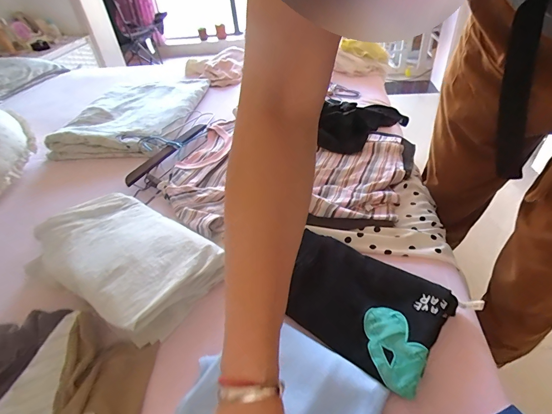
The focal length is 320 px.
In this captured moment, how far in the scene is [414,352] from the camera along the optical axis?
1.287 feet

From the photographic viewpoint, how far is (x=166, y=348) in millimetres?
454

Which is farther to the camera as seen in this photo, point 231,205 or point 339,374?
point 339,374

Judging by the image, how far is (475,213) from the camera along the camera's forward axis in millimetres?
715

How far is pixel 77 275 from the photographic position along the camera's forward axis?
467 millimetres

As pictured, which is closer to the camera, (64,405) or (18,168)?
(64,405)

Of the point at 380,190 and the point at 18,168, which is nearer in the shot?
the point at 380,190

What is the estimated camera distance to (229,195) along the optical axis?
0.259 metres

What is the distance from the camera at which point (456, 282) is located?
19.89 inches

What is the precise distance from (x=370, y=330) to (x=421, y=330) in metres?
0.062

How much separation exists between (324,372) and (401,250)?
25.5 cm

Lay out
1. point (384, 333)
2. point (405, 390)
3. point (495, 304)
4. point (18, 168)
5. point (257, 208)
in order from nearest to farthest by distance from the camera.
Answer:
1. point (257, 208)
2. point (405, 390)
3. point (384, 333)
4. point (495, 304)
5. point (18, 168)

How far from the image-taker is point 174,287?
45.5 centimetres

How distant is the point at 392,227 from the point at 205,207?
36.1 cm

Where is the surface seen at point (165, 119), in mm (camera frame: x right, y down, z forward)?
(-324, -257, 954)

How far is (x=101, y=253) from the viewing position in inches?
19.64

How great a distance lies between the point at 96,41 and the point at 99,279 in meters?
2.252

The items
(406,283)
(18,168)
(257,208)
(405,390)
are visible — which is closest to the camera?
(257,208)

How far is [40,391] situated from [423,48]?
111.27 inches

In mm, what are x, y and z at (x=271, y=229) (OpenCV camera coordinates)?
(-3, 16, 238)

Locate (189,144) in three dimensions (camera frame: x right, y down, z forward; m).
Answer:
(-0.232, -0.169, 0.869)

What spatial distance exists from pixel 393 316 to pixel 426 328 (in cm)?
4.3

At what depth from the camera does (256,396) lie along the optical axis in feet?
0.676
